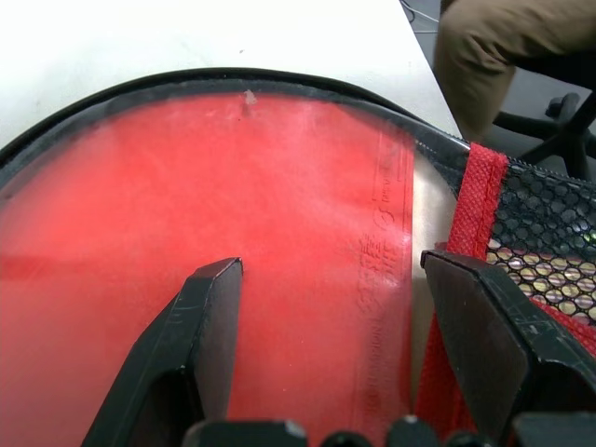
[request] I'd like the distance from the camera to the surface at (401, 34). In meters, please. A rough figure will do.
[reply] ~0.20 m
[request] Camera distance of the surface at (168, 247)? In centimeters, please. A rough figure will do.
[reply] ~12 cm
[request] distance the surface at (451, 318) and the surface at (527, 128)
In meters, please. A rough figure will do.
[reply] ~0.99 m
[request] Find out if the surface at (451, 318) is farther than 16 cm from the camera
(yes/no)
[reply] no
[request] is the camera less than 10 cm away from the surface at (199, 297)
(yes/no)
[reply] yes
